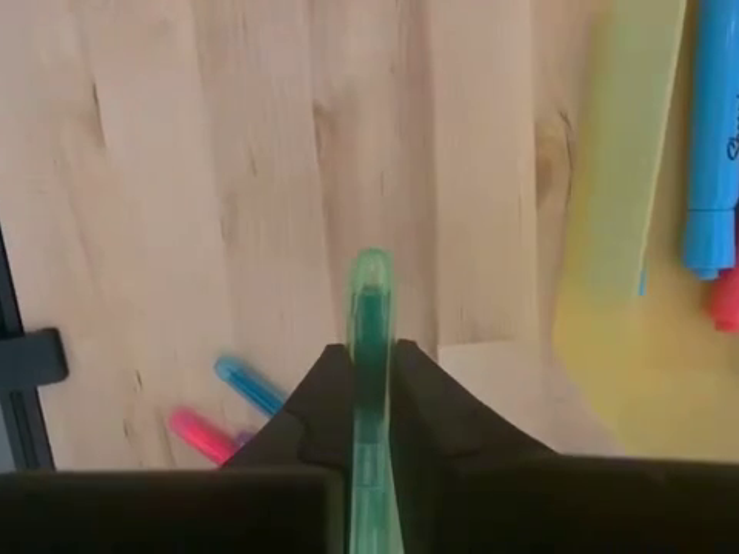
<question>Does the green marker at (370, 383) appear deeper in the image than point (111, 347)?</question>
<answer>no</answer>
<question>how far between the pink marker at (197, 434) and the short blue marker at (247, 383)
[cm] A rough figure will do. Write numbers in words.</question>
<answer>four centimetres</answer>
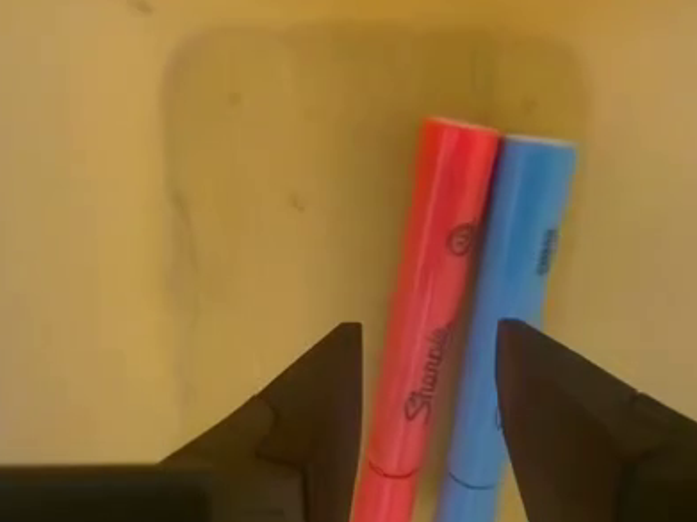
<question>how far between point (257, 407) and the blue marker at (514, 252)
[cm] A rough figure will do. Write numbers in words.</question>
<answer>nine centimetres</answer>
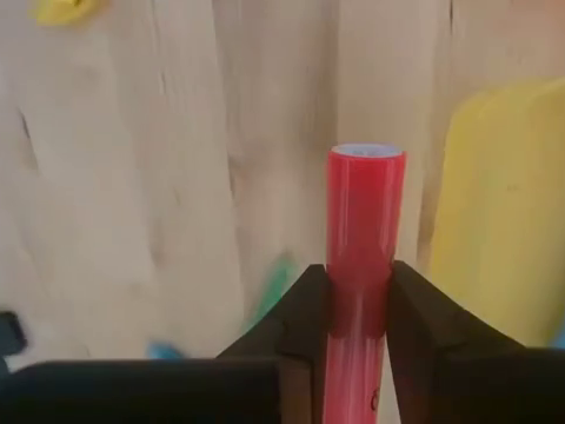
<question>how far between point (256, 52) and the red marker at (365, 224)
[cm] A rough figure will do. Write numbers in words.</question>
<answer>eleven centimetres</answer>
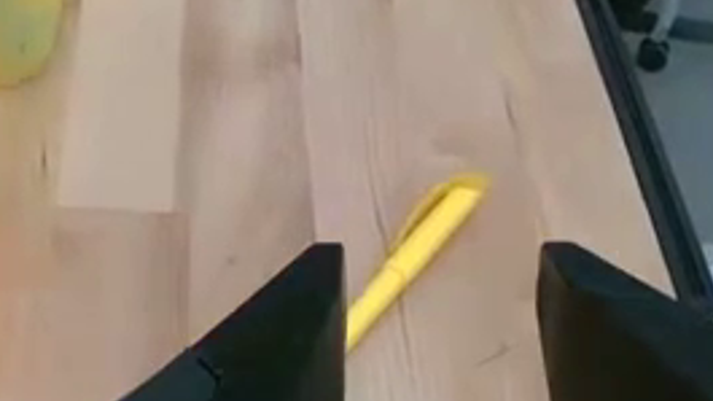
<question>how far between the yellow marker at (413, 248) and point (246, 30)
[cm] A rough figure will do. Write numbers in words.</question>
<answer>thirteen centimetres</answer>
